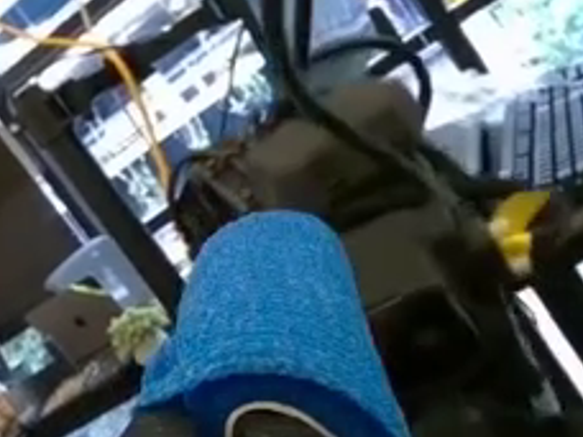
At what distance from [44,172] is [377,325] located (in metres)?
3.261

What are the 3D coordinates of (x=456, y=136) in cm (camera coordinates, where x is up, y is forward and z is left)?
(10.3, 115.0, -20.5)

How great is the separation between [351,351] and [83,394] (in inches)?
80.11

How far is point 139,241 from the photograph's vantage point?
44.37 inches

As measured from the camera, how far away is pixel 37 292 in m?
3.396

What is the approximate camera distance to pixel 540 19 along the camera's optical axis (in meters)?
3.196

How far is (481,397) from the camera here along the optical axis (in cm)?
25.9

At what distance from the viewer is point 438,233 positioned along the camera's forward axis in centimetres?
26.6

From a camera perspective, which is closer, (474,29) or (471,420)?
(471,420)

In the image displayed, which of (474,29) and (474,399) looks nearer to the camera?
(474,399)

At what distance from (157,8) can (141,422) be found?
3.291m

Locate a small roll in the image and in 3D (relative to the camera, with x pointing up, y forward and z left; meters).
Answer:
(282, 336), at (-0.015, 0.109, 0.001)

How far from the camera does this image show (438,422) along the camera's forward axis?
0.260 meters

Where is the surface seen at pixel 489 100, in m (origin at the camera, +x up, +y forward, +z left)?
(0.161, 1.256, -0.268)

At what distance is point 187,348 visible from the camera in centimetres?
11.0

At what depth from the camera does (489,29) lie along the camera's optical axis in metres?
3.214

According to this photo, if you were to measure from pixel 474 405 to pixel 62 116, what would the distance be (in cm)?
93.3
